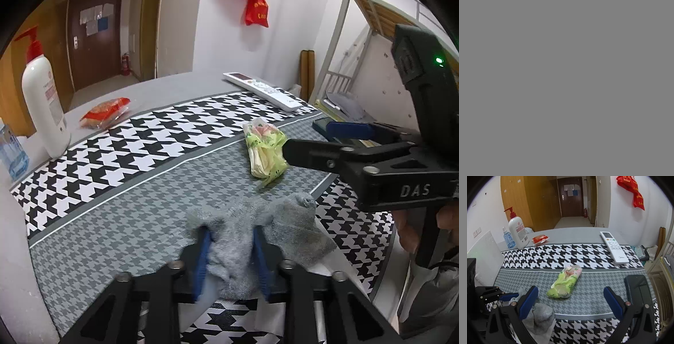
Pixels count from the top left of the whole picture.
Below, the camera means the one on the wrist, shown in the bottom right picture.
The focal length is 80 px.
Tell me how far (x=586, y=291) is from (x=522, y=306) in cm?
13.0

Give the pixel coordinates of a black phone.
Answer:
(637,288)

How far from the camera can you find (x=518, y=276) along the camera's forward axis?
0.659 ft

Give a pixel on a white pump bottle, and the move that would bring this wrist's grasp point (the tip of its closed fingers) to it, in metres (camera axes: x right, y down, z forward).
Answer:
(518, 230), offset (-0.215, -0.174, 0.122)

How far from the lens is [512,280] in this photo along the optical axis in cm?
19.2

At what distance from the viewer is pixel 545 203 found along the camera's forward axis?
4.892 ft

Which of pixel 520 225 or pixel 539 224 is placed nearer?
pixel 520 225

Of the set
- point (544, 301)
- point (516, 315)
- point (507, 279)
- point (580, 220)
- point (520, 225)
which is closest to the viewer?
point (516, 315)

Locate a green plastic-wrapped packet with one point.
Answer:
(565,284)

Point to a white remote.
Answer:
(614, 247)

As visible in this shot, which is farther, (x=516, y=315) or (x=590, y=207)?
(x=590, y=207)

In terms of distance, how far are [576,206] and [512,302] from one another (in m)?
3.79

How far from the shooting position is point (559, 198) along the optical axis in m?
2.57

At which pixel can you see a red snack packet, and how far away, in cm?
(540, 239), 29.1 cm

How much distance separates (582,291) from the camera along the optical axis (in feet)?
0.53

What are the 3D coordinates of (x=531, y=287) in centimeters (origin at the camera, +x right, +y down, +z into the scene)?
(-5.5, 3.3, 10.1)

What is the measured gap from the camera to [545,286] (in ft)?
0.58

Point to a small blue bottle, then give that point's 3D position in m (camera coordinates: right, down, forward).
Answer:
(508, 239), at (-0.322, -0.127, 0.302)

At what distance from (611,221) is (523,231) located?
116.6 cm

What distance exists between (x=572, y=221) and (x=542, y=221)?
1.49 metres

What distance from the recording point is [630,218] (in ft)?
2.68

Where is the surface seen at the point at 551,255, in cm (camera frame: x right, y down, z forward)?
(-6.3, -2.6, 25.0)

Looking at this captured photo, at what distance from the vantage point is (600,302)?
0.14 meters
